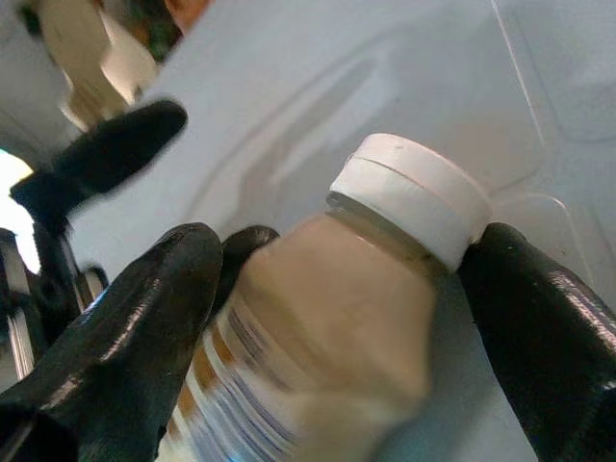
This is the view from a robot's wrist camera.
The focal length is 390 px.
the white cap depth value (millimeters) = 85
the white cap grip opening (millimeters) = 18
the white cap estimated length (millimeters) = 35
